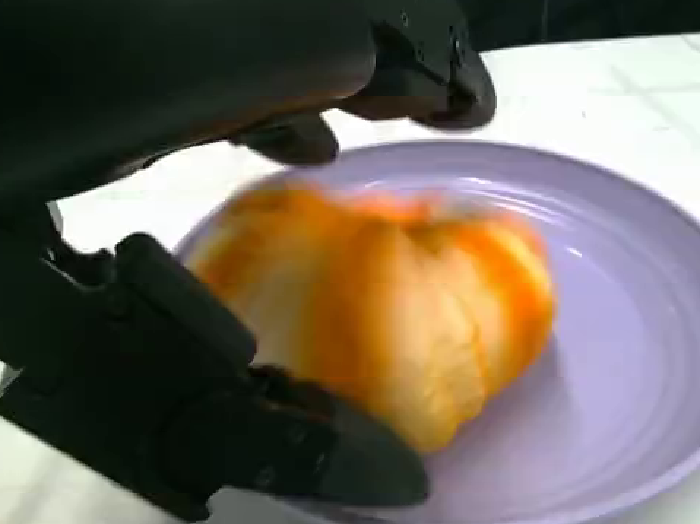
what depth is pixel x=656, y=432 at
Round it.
17cm

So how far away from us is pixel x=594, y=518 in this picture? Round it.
13cm

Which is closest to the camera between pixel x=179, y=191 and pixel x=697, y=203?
Pixel x=697, y=203

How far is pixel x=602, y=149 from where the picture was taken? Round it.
32cm

